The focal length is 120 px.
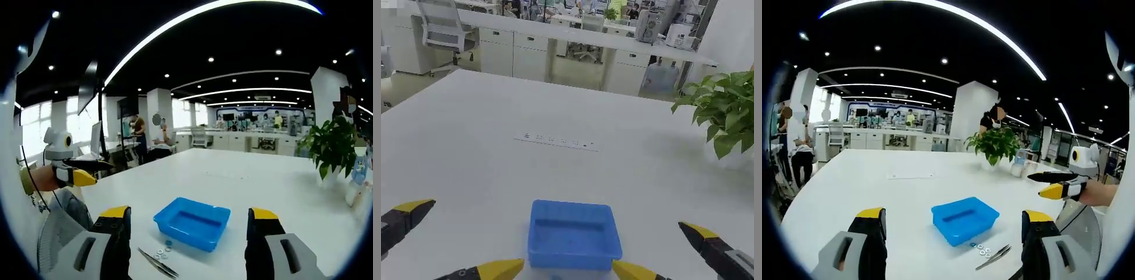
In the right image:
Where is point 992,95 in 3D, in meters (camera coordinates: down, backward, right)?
(-1.581, -3.135, 1.046)

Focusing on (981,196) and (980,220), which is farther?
(981,196)

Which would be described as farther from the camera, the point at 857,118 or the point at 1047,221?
the point at 857,118

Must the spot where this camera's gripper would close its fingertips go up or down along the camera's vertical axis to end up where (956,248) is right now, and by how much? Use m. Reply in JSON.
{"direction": "down", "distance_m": 0.177}

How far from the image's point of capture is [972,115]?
303.4 cm

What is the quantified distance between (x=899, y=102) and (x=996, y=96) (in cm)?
431.9

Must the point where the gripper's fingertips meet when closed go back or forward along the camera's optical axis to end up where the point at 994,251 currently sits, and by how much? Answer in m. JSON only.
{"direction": "forward", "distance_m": 0.107}

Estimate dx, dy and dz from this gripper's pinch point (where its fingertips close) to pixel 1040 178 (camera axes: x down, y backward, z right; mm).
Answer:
(5, -112, 191)

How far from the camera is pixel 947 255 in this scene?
8.13 inches

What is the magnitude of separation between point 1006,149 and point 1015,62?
7.851ft

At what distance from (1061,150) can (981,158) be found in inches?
213.79

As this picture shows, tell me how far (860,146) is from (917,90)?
3852 mm

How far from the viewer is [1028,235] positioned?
0.208 ft

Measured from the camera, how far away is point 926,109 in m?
5.502

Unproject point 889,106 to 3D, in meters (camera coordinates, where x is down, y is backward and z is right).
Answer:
(-2.111, -4.957, -3.112)

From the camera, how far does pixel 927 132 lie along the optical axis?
3385 mm

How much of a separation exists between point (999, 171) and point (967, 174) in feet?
0.993

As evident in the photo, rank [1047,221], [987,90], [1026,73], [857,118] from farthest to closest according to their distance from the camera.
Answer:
[857,118] → [987,90] → [1026,73] → [1047,221]

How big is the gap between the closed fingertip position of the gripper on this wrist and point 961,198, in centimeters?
38.4

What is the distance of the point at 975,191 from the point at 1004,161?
2.777 feet

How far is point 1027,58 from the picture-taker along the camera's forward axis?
128.5cm

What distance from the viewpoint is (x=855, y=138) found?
6.287 feet

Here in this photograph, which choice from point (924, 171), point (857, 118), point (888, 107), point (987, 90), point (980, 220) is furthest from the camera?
point (888, 107)

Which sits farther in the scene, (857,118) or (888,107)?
(888,107)

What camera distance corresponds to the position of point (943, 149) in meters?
4.129

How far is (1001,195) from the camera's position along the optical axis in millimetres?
525

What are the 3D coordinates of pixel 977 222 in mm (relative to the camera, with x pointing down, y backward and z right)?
(222, -330, 67)
